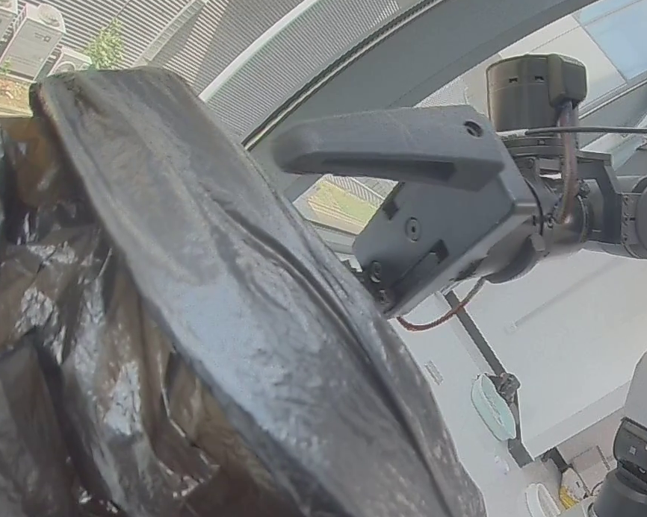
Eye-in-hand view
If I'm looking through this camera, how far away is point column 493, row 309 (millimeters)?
2926mm.

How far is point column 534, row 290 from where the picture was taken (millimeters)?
2750mm.

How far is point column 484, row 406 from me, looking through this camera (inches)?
71.4in.

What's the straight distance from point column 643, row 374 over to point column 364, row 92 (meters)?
0.753m.

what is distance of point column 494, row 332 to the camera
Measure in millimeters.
2891mm.

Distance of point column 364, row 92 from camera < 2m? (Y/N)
Y.

